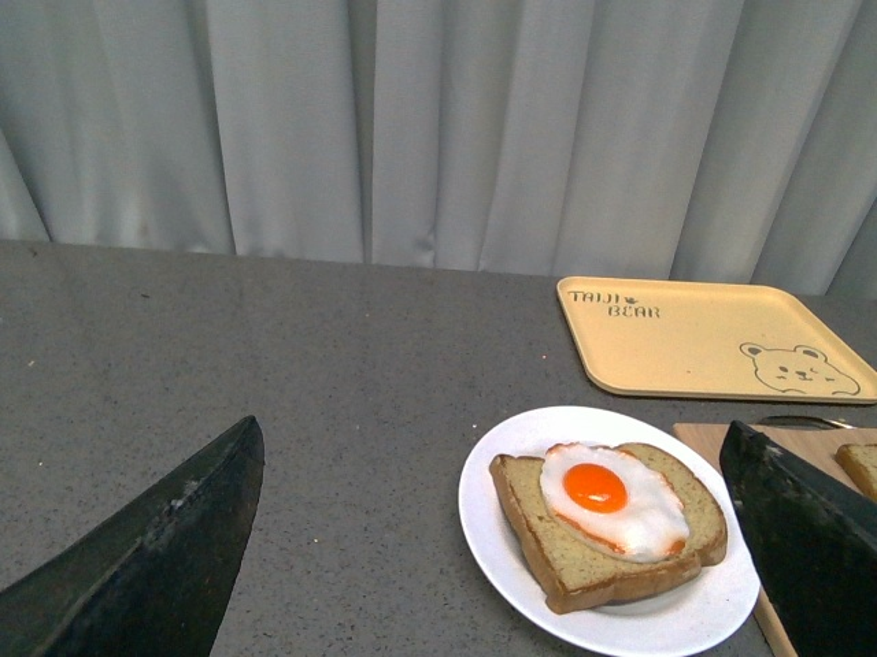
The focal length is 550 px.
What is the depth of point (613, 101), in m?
0.610
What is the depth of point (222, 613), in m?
0.085
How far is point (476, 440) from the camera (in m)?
0.469
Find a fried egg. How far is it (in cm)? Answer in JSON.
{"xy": [620, 505], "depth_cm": 34.1}
